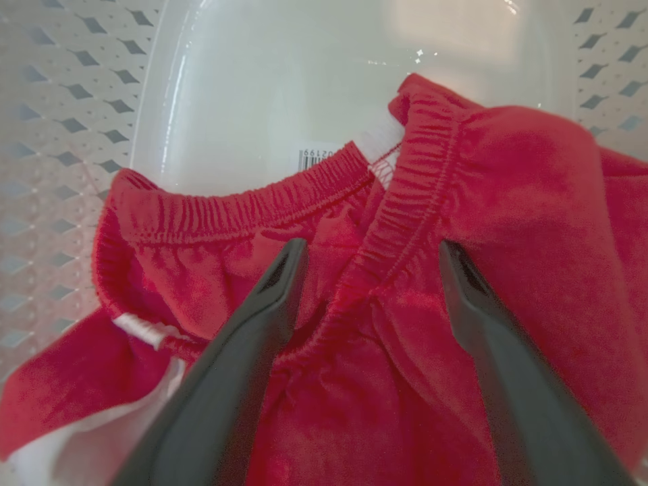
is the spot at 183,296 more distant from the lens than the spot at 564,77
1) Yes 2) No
2
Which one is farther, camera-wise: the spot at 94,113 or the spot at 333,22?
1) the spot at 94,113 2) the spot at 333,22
2
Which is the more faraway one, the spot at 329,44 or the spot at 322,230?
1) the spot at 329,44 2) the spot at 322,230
1
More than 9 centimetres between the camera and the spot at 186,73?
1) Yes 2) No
1
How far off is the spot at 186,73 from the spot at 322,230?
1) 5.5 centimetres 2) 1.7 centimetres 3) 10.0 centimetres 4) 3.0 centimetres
3
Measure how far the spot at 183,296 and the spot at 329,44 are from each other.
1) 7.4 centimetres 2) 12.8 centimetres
2
